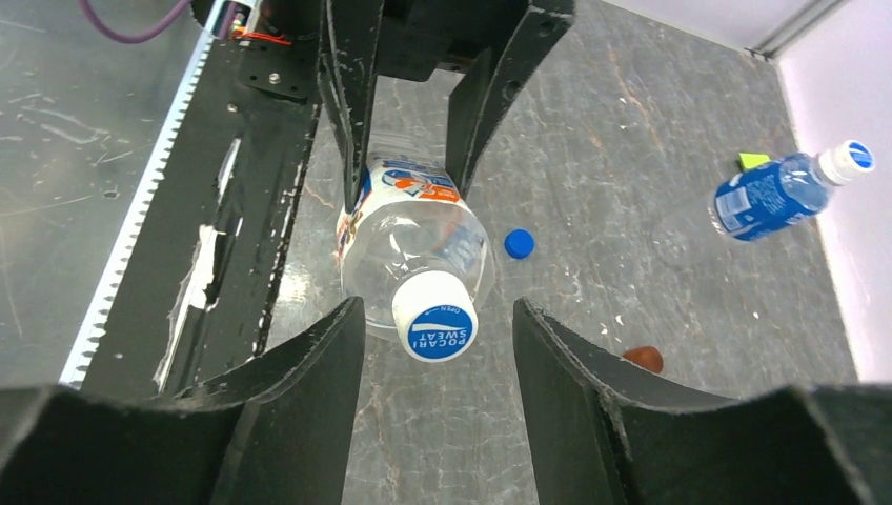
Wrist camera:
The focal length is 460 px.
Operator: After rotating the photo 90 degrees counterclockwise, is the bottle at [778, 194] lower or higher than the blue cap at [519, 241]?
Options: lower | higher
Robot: higher
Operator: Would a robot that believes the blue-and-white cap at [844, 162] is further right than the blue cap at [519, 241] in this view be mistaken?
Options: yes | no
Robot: no
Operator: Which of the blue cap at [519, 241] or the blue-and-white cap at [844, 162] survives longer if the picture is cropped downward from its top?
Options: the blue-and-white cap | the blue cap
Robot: the blue cap
